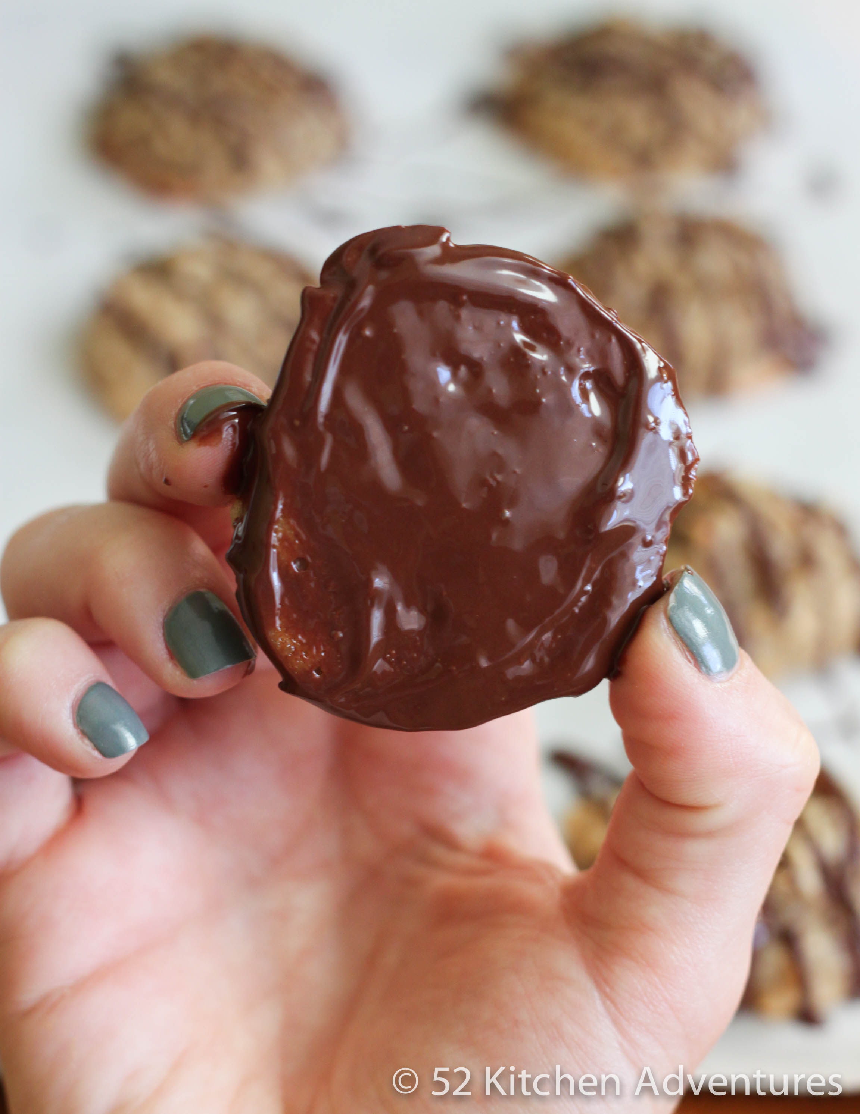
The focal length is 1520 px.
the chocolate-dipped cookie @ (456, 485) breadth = 62 mm.
